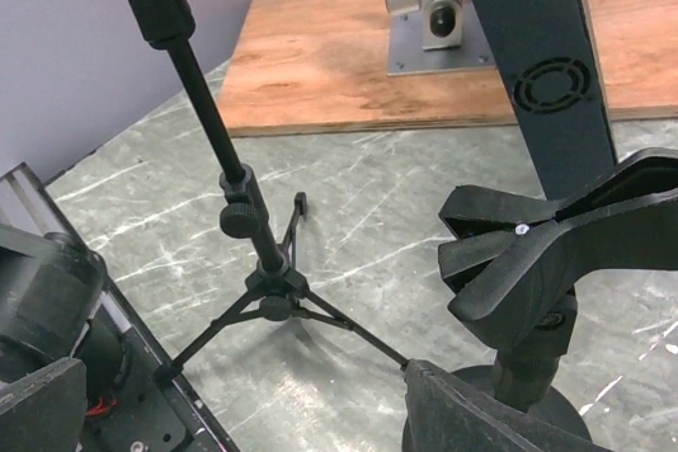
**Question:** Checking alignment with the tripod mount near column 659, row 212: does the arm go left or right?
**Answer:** Right.

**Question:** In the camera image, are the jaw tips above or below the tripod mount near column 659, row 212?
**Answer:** Below.

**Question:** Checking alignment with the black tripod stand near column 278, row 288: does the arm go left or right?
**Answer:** Right.

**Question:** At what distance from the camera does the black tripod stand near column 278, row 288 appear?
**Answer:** 36.8 cm.

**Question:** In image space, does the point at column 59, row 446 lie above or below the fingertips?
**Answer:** Below.

